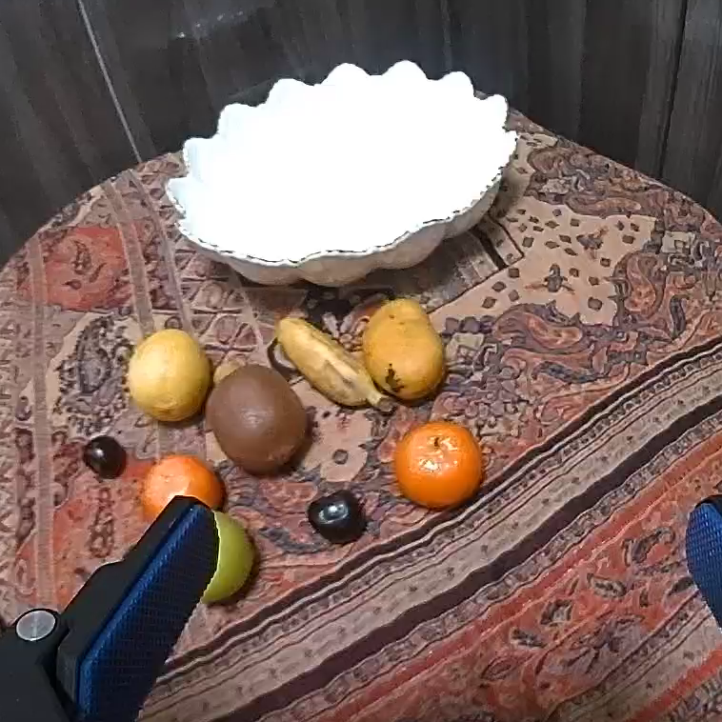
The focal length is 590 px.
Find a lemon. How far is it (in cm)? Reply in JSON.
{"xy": [169, 368], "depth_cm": 33.3}
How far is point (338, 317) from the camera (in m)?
0.413
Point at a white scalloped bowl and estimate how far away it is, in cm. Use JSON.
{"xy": [349, 174], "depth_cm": 51.6}
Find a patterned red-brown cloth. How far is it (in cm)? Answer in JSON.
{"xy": [513, 669], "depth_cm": 25.8}
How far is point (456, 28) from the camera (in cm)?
72.3
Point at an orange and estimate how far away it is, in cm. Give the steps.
Location: (439, 463)
Edges: (393, 464), (483, 464)
Size in pixels = 483 - 393 = 90 px
True size ≈ 4.7 cm
Distance from the camera = focal length · true size / size in pixels = 590 · 4.7 / 90 = 30.8 cm
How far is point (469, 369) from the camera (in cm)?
37.6
